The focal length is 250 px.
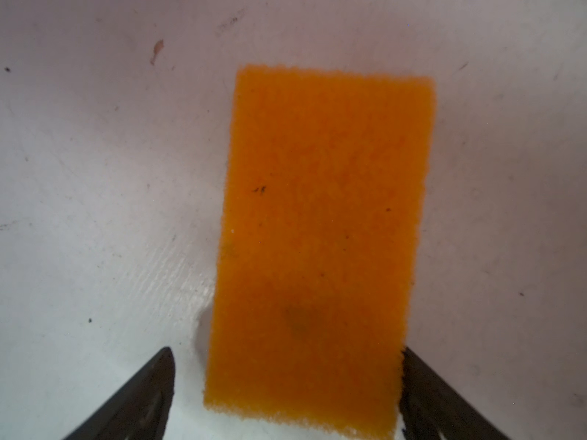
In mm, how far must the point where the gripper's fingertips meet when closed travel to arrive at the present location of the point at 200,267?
47

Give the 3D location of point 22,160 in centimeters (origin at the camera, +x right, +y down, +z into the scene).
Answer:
(-12.4, -2.5, 10.6)

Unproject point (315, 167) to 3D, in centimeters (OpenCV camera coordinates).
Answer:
(0.7, -1.7, 8.7)

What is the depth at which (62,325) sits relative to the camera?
0.352 ft

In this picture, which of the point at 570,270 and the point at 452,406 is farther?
the point at 570,270

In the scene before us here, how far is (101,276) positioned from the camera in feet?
0.35

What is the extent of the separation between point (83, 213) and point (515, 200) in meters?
0.18

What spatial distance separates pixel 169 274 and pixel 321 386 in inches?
2.95

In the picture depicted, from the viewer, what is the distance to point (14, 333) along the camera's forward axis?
0.11 metres

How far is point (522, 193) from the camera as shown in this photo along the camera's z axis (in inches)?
3.94

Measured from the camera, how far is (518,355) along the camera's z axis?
0.10 m

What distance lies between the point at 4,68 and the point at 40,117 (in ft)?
0.10

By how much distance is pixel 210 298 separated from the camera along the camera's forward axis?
0.350 ft

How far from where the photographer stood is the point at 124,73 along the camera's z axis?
10.3 cm

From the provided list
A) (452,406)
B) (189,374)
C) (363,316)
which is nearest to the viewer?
(452,406)

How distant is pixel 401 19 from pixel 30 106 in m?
0.17

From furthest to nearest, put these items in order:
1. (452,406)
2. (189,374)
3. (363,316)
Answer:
1. (189,374)
2. (363,316)
3. (452,406)

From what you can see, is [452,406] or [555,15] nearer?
[452,406]

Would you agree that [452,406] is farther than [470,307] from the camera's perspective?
No

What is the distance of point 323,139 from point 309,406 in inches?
3.52

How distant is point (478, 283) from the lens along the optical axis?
0.10 m

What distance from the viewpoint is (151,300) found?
0.11 metres

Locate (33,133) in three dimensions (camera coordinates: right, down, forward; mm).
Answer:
(-118, -37, 105)

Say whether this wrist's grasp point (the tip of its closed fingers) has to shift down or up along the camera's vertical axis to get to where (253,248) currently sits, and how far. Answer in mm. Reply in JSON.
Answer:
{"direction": "up", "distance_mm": 40}

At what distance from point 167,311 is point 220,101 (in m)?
0.09

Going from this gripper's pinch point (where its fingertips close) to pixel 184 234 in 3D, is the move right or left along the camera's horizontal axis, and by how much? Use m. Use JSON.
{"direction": "left", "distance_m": 0.041}

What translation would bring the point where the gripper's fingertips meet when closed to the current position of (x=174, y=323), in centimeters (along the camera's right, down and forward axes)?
(-4.7, -0.7, 1.3)
